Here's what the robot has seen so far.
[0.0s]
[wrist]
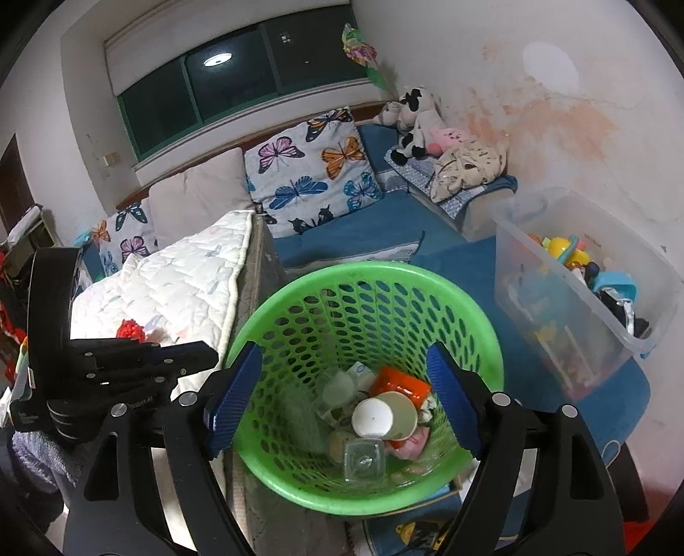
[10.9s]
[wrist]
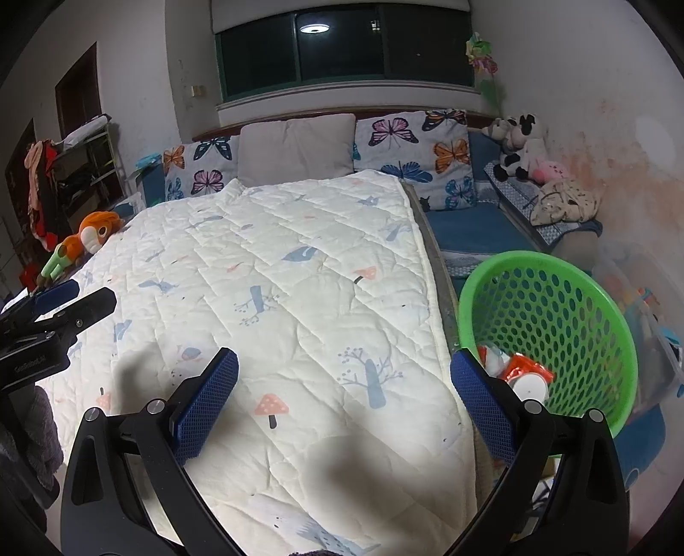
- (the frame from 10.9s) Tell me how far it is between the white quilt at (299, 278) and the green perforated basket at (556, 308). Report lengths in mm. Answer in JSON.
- {"result_mm": 379}
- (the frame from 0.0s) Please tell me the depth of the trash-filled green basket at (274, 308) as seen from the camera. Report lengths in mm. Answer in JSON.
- {"result_mm": 299}
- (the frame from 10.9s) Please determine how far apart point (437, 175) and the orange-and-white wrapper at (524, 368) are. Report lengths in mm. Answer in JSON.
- {"result_mm": 955}
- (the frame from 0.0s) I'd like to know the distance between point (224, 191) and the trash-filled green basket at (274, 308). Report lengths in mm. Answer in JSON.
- {"result_mm": 1007}
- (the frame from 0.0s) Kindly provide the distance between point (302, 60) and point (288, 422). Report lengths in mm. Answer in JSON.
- {"result_mm": 2180}
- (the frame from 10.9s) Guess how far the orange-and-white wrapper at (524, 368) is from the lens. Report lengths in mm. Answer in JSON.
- {"result_mm": 337}
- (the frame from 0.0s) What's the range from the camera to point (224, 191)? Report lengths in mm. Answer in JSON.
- {"result_mm": 1082}
